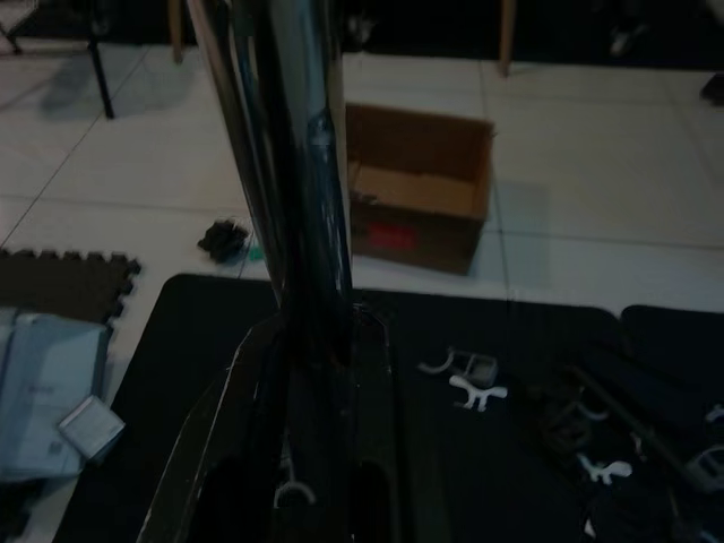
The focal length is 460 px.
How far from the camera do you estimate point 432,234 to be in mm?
880

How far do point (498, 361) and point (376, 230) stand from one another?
1.114 ft

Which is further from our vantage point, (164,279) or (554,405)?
(164,279)

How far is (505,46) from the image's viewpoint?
4.543 ft

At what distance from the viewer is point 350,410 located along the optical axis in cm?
7.0

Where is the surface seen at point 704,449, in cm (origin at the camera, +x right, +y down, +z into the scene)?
(55.7, 29.2, 74.5)

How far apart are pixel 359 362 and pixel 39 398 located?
890 millimetres

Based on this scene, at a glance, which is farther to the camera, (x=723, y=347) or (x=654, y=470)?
(x=723, y=347)

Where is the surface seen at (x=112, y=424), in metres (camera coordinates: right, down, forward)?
(-0.419, 0.259, 0.764)

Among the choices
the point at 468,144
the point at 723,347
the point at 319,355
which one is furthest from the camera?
the point at 468,144

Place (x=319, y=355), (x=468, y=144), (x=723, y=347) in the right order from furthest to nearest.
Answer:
(x=468, y=144) → (x=723, y=347) → (x=319, y=355)

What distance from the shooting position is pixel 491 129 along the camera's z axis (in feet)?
3.152

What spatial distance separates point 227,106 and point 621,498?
0.847 metres

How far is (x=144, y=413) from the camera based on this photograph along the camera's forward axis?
80.6cm

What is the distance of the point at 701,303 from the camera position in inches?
36.14

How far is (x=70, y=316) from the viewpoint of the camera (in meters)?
0.906

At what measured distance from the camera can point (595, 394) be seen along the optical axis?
779 millimetres

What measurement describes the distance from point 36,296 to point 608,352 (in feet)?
3.665

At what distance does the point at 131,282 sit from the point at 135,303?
0.183 ft

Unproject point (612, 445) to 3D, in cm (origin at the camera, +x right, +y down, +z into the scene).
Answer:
(41.0, 28.7, 74.8)

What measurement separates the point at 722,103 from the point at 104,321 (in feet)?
5.663

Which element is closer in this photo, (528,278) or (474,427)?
(474,427)

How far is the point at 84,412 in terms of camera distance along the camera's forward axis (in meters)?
0.763
